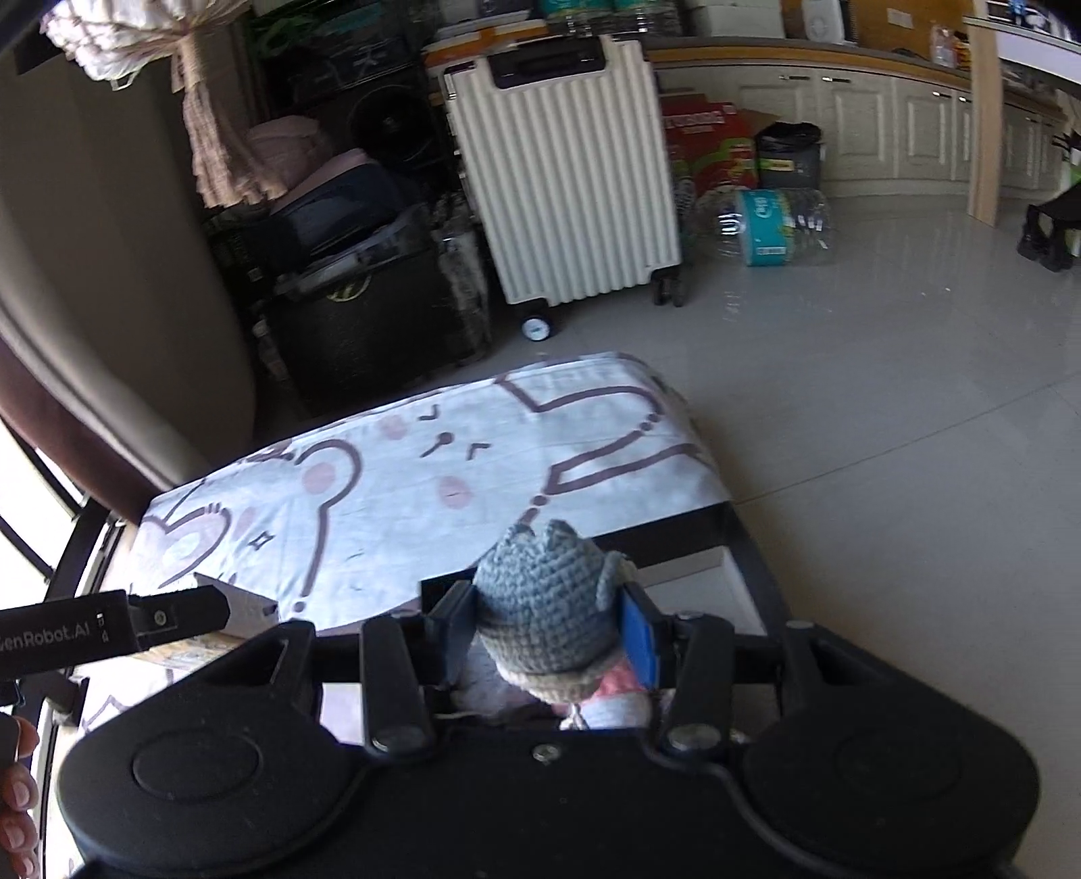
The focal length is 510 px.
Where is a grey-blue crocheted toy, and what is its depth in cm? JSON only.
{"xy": [546, 590], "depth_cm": 12.6}
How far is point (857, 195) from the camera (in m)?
1.26
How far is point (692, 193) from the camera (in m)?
1.04
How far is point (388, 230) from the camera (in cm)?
78.3
